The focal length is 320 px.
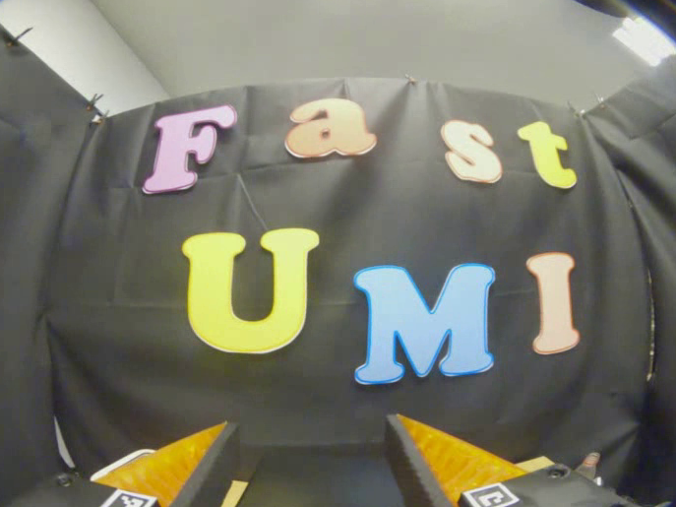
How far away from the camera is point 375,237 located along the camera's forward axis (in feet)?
2.507

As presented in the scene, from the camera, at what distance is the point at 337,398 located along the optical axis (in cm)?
64.3

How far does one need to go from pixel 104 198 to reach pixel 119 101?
1210 mm

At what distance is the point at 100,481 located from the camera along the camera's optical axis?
0.055m

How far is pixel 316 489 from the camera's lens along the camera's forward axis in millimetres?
391

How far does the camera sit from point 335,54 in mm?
1770

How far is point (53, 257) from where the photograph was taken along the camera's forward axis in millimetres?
693

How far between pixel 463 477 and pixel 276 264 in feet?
2.254

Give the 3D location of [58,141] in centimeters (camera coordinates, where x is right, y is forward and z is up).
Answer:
(-97.5, 72.5, 50.3)

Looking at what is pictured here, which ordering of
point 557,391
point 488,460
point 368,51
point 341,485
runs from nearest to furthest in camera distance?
point 488,460, point 341,485, point 557,391, point 368,51

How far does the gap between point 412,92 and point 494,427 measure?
115.6 centimetres

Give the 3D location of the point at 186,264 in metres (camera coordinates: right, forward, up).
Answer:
(-0.380, 0.728, -0.026)

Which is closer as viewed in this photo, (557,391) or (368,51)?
(557,391)

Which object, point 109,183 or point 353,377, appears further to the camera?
point 109,183

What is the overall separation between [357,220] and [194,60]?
2.098 meters

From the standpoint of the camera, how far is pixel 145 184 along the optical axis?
80.9cm

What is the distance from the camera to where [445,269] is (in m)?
0.749

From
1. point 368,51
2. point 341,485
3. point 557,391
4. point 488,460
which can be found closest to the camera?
point 488,460

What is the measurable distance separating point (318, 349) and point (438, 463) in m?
0.608

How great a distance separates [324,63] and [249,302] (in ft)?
6.647

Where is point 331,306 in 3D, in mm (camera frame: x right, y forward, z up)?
(-15, 703, -136)

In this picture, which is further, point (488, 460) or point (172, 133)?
point (172, 133)

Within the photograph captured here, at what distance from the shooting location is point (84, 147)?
0.845 m
